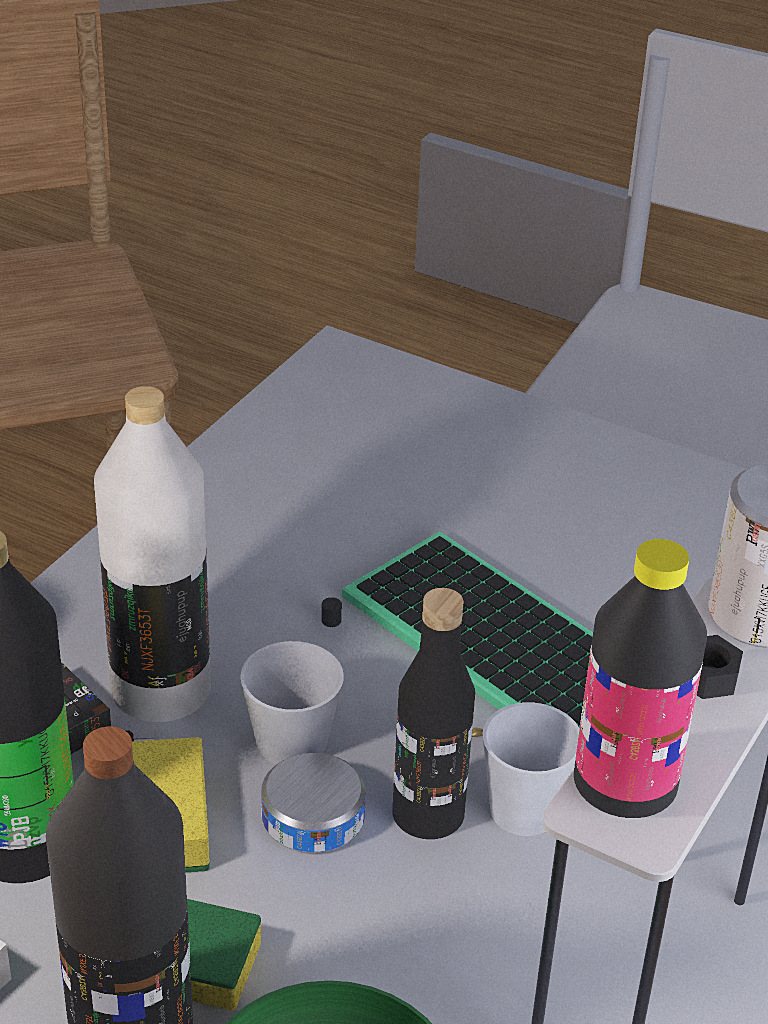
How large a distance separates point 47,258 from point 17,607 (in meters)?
1.477

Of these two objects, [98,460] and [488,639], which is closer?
[488,639]

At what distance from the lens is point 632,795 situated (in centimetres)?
112.0

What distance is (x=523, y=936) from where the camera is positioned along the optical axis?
1.415m

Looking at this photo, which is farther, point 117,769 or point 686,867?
point 686,867

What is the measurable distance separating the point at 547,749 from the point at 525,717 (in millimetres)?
35

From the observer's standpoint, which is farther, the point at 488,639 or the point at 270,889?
the point at 488,639

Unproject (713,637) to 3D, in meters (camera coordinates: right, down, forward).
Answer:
(0.223, 0.085, 1.237)

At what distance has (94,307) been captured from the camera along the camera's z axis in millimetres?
2587

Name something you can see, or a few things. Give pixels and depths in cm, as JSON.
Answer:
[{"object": "bottle", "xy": [641, 688], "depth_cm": 106.5}]

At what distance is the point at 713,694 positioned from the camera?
1217mm

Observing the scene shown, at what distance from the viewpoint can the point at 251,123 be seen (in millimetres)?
4072

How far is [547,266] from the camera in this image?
3419 millimetres

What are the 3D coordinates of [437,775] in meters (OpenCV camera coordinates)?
(0.042, 0.208, 1.444)

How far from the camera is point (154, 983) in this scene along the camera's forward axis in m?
1.219

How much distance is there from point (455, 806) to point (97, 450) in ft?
5.703

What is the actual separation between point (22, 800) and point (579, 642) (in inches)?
21.16

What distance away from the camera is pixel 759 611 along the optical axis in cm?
123.8
